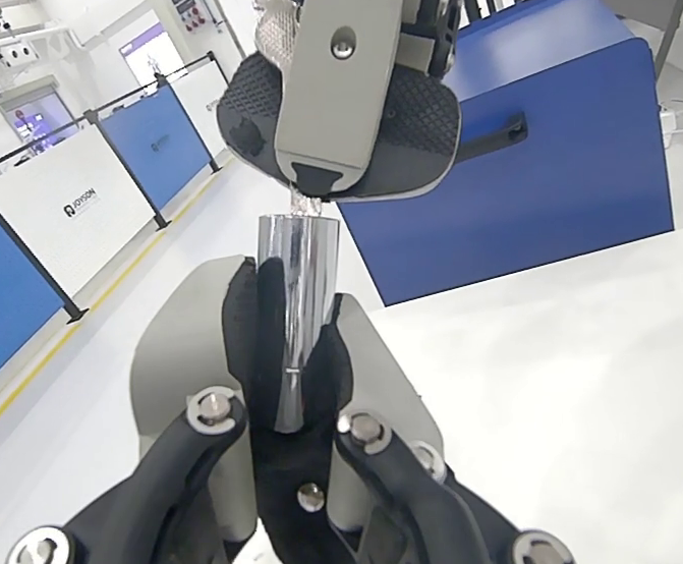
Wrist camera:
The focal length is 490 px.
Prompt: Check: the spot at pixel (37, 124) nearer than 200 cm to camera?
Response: Nope.

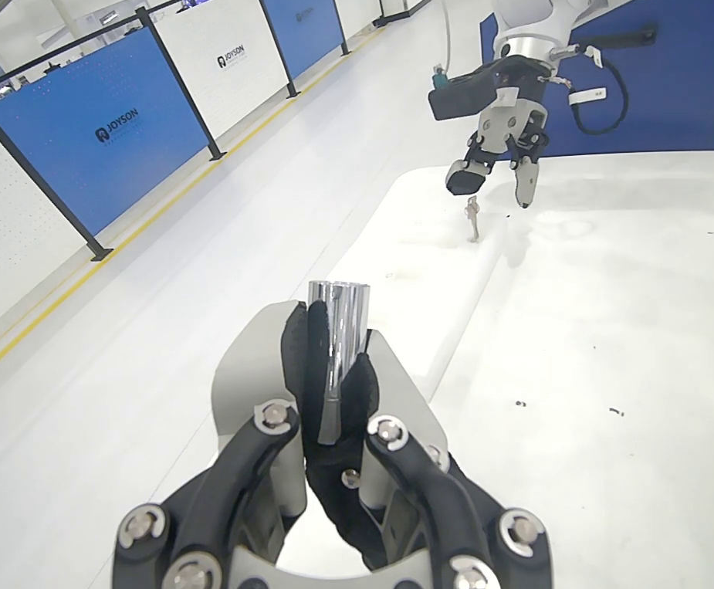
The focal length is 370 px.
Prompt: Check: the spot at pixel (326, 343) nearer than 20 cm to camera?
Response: Yep.

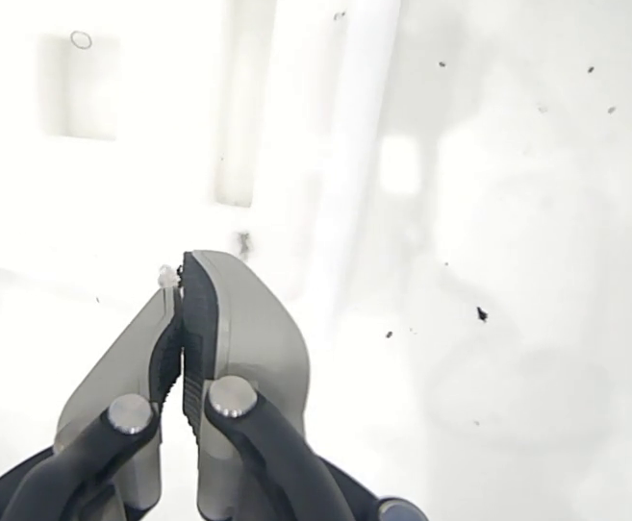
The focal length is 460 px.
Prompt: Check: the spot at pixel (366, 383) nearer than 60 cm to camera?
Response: Yep.

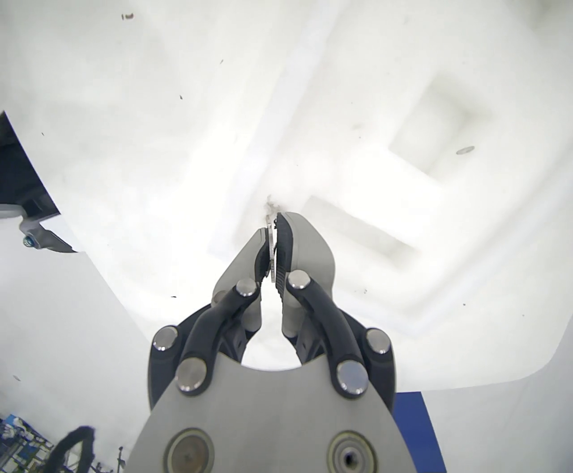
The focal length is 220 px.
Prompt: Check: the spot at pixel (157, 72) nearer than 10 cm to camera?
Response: Nope.

